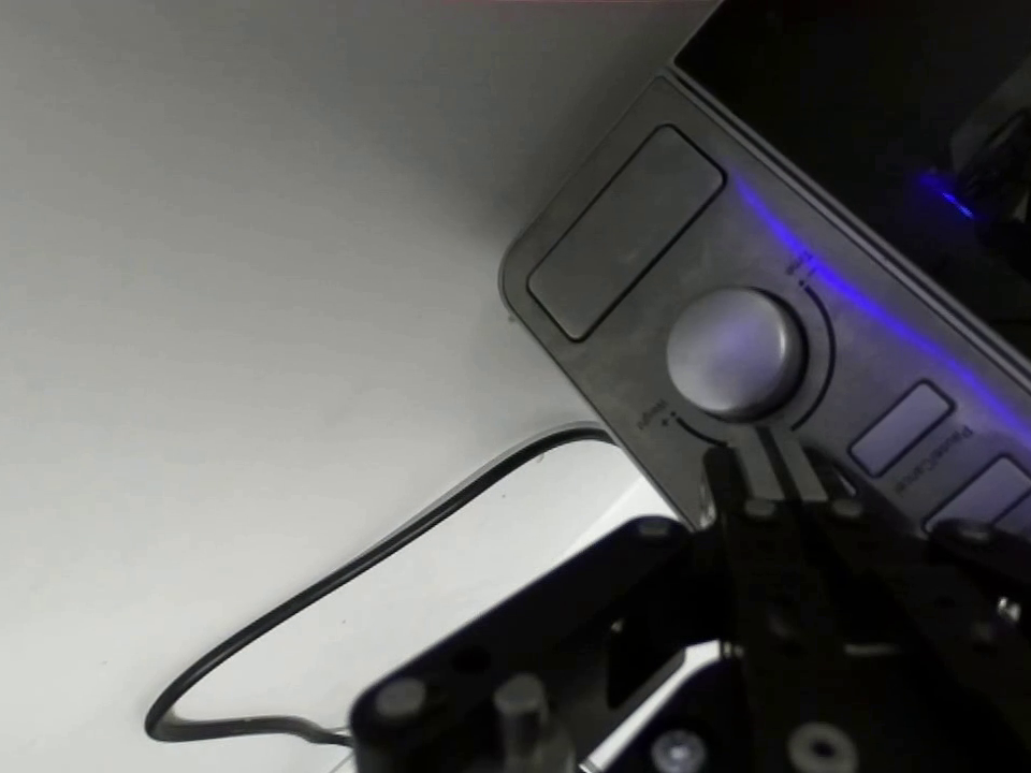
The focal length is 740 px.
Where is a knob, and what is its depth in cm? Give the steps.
Location: (735, 351)
Edge pixels: (666, 354), (806, 354)
Size in the image = 806 - 666 = 140 px
Real size ≈ 3.3 cm
Distance from the camera = focal length × real size / size in the image = 740 × 3.3 / 140 = 17.4 cm
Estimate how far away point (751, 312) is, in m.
0.17
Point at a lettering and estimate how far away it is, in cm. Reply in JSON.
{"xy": [935, 456], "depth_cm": 15.7}
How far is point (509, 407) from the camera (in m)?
0.31
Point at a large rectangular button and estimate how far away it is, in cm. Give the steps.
Location: (628, 232)
Edge pixels: (548, 313), (697, 148)
Size in the image = √((697 - 548)² + (313 - 148)²) = 222 px
Real size ≈ 5.9 cm
Distance from the camera = focal length × real size / size in the image = 740 × 5.9 / 222 = 19.7 cm
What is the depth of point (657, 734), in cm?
8.0
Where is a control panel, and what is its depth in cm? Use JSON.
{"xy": [703, 247], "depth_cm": 18.6}
